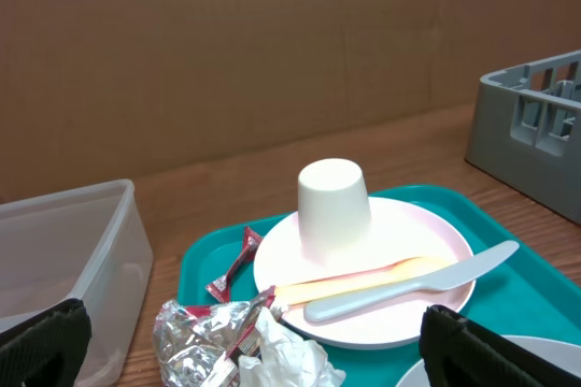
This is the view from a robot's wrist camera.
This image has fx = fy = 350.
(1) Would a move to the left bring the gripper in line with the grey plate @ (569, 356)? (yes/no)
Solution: No
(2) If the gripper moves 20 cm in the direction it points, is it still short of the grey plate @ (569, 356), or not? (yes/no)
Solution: No
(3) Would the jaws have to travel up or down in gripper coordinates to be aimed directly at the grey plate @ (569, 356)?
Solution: Down
